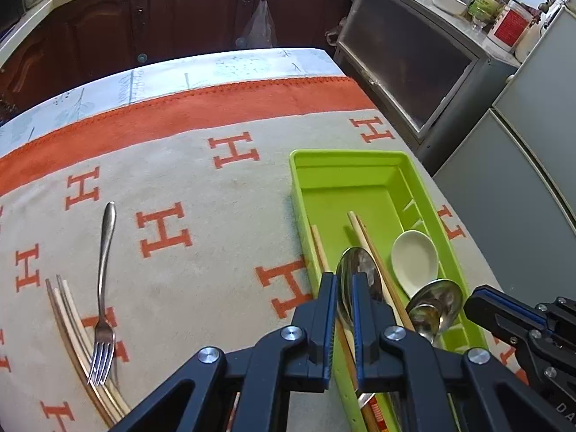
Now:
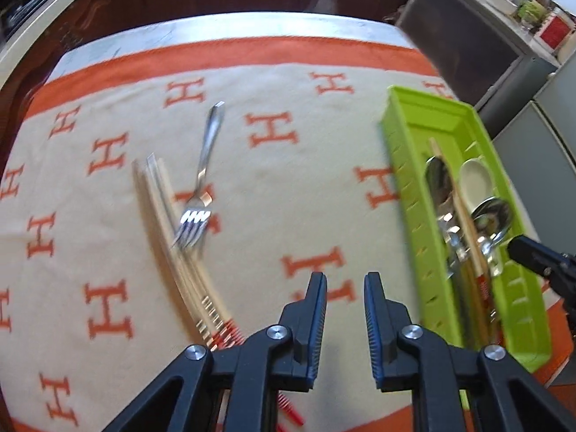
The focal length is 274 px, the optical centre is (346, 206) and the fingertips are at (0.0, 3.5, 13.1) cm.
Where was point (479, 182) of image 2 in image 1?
[420, 256]
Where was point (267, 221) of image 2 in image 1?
[168, 348]
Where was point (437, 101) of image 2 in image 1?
[358, 155]
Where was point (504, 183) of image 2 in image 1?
[451, 253]
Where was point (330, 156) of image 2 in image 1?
[228, 257]
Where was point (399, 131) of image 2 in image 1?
[301, 216]
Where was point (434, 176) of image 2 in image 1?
[348, 276]
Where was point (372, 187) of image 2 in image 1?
[279, 290]
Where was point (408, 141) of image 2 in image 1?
[308, 237]
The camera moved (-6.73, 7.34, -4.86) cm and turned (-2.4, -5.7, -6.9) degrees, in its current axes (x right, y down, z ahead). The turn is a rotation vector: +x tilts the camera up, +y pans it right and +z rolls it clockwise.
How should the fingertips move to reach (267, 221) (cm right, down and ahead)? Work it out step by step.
In image 1: (168, 348)
Lens distortion: too large to triangulate
Depth ≈ 22.3 cm
Right of the camera ≈ -6.6 cm
Down from the camera ≈ 1.3 cm
Offset = (right, down, depth) - fingertips = (-6.6, 1.3, 22.3) - (0.0, 3.5, 13.1) = (-6.6, -2.2, 9.2) cm
Is that point where the fingertips would close? no
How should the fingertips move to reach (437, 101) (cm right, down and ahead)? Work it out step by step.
In image 1: (358, 155)
Lens distortion: too large to triangulate
Depth ≈ 30.6 cm
Right of the camera ≈ 11.2 cm
Down from the camera ≈ -12.9 cm
Offset = (right, down, depth) - fingertips = (11.2, -12.9, 30.6) - (0.0, 3.5, 13.1) = (11.2, -16.4, 17.5) cm
Is that point where the fingertips would close? no
